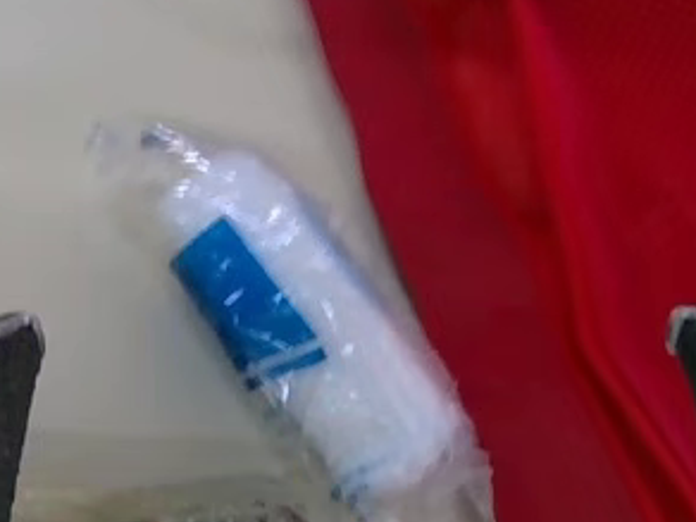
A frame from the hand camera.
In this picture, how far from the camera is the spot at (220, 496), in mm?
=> Approx. 195 mm.
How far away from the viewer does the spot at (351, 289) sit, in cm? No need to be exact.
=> Approx. 20 cm.
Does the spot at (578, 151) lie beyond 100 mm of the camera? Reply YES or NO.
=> YES.
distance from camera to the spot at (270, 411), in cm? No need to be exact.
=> Approx. 21 cm.
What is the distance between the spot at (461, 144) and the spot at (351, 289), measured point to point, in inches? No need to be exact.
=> Approx. 3 in.
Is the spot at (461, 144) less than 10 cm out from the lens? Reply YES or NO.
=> NO.
